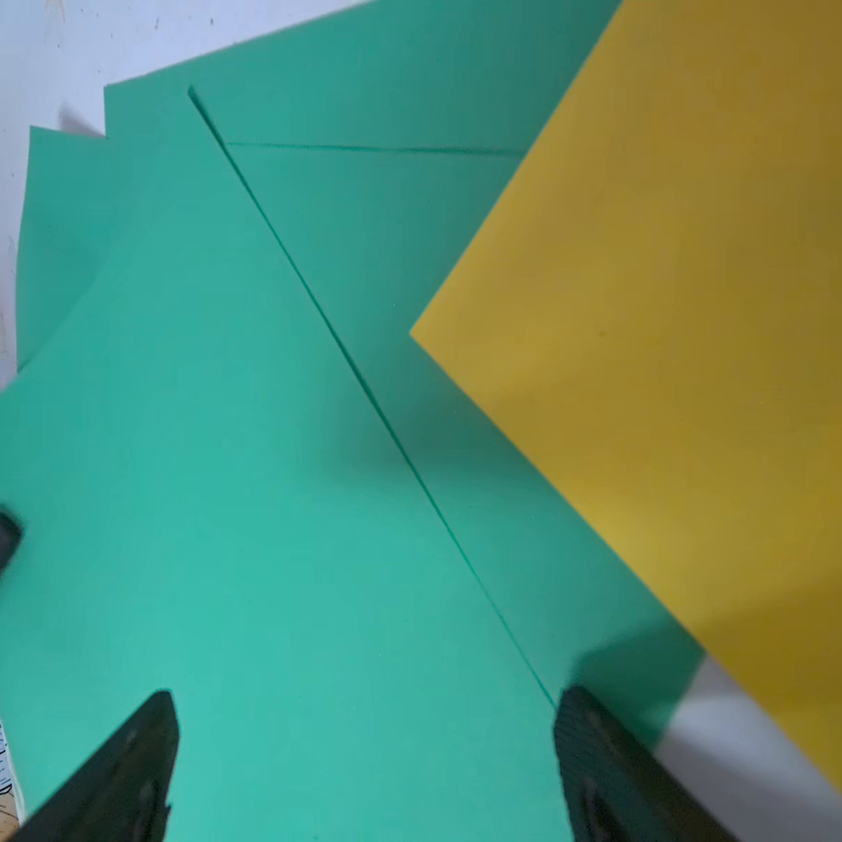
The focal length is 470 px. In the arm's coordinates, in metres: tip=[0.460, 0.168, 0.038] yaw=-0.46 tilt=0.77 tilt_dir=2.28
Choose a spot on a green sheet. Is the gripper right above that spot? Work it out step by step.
Green sheet: pixel (236, 565)
Where the gripper would land: (446, 644)
Offset right in the picture: about -0.076 m
Offset up in the picture: about -0.001 m
Picture right, in the arm's axes = (cos(yaw), sin(yaw)) = (cos(-0.46), sin(-0.46)) = (0.896, -0.444)
Picture up, in the arm's axes = (-sin(yaw), cos(yaw)) = (0.444, 0.896)
Move = offset right * picture right + offset up * picture up = -0.076 * (0.896, -0.444) + (-0.001) * (0.444, 0.896) = (-0.069, 0.033) m
New position = tip + move = (0.460, 0.168) + (-0.069, 0.033) = (0.391, 0.201) m
Distance to move = sqrt((-0.069)^2 + 0.033^2) = 0.076 m
Lined up (within 0.02 m)? 0.076 >= 0.02, so no
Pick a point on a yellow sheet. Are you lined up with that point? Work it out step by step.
Yellow sheet: pixel (742, 311)
Where the gripper would land: (446, 644)
Offset right in the picture: about 0.048 m
Offset up in the picture: about 0.073 m
Picture right, in the arm's axes = (cos(yaw), sin(yaw)) = (cos(-0.46), sin(-0.46)) = (0.896, -0.444)
Picture up, in the arm's axes = (-sin(yaw), cos(yaw)) = (0.444, 0.896)
Move = offset right * picture right + offset up * picture up = 0.048 * (0.896, -0.444) + 0.073 * (0.444, 0.896) = (0.075, 0.044) m
New position = tip + move = (0.460, 0.168) + (0.075, 0.044) = (0.535, 0.212) m
Distance to move = sqrt(0.075^2 + 0.044^2) = 0.087 m
Lined up (within 0.02 m)? 0.087 >= 0.02, so no
